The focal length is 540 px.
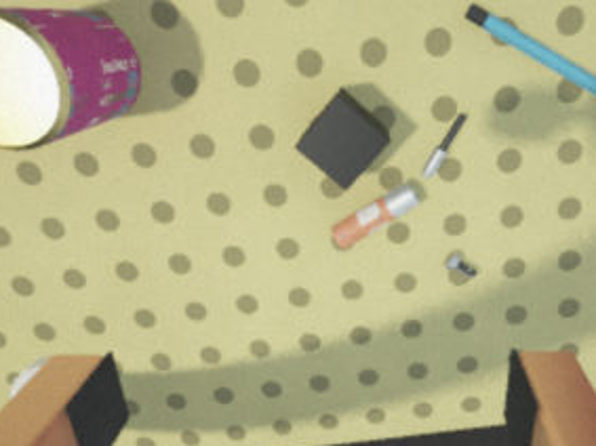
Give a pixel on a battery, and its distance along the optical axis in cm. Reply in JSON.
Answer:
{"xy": [375, 215], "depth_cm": 40.9}

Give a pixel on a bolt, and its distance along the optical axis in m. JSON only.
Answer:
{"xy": [455, 264], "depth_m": 0.420}

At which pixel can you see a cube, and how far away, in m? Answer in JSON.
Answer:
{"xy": [344, 139], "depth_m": 0.367}

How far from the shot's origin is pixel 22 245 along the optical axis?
1.576ft

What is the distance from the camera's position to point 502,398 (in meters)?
0.475

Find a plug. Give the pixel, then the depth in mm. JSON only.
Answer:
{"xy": [441, 150], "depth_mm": 398}

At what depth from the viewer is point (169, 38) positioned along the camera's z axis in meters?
0.408

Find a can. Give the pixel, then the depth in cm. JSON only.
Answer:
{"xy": [30, 72], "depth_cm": 31.5}

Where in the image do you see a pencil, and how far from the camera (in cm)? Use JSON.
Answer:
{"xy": [544, 55], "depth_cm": 36.5}

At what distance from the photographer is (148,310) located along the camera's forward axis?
488mm
